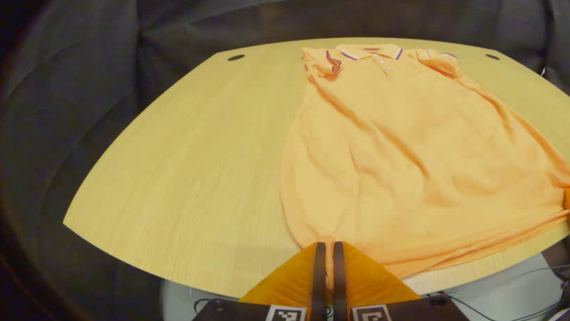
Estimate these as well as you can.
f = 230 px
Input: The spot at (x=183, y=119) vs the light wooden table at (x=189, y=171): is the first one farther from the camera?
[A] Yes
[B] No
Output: [A]
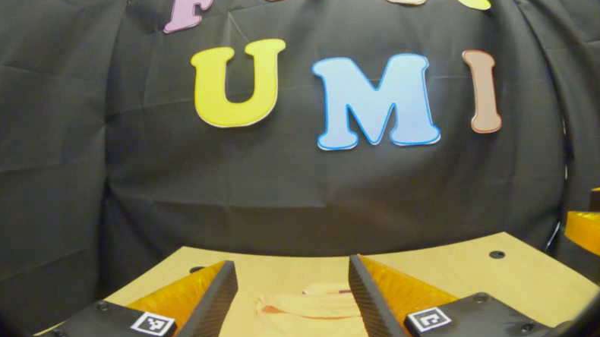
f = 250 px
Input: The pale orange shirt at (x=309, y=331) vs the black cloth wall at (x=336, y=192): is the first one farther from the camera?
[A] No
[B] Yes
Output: [A]
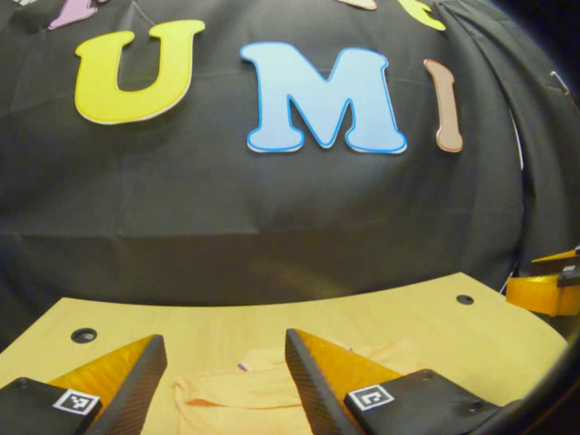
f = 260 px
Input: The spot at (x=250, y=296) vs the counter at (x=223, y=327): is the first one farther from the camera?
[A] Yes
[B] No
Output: [A]
